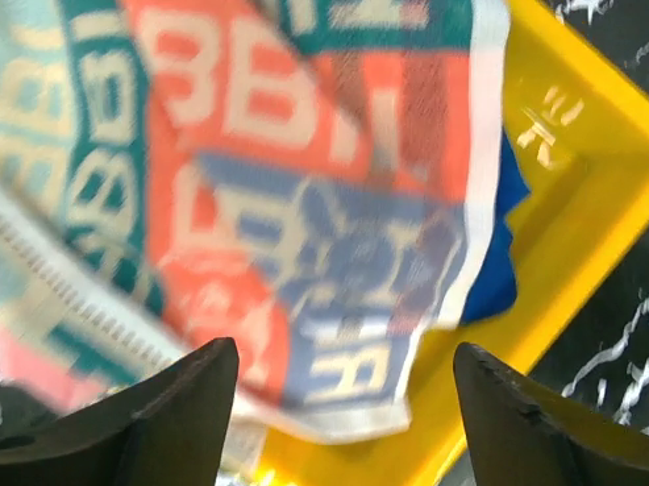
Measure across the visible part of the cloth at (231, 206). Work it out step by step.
Real size ≈ 21.5 cm
Edges: (24, 206), (498, 206)
Apparent size = 498 - 24 = 474 px
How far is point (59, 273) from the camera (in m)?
0.220
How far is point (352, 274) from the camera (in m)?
0.210
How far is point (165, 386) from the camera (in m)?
0.104
